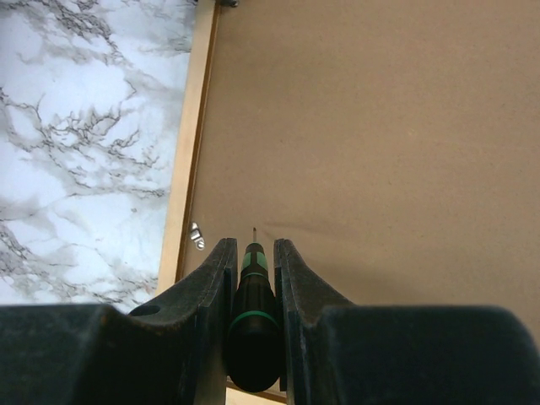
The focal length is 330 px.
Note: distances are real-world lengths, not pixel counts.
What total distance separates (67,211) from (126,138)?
0.09m

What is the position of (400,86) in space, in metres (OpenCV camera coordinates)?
(0.087, -0.080, 0.224)

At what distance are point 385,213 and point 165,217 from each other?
0.17m

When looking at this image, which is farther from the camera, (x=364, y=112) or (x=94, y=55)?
(x=94, y=55)

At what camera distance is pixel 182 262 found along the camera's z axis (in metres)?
0.26

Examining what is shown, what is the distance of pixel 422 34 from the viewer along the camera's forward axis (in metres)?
0.22

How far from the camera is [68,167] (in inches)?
12.00

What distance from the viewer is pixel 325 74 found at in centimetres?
23.8

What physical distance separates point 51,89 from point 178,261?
21.6 centimetres

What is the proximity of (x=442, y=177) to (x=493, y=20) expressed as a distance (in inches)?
4.19

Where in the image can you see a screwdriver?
[252, 316]

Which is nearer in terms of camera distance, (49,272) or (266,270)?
(266,270)

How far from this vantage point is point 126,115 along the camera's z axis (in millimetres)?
291

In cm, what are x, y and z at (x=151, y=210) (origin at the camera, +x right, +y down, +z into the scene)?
(-10.3, 0.5, 28.2)

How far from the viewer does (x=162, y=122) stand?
0.28m

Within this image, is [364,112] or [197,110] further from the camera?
[197,110]

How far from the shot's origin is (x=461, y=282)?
211 mm

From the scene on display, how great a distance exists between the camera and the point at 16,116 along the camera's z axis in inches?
12.71
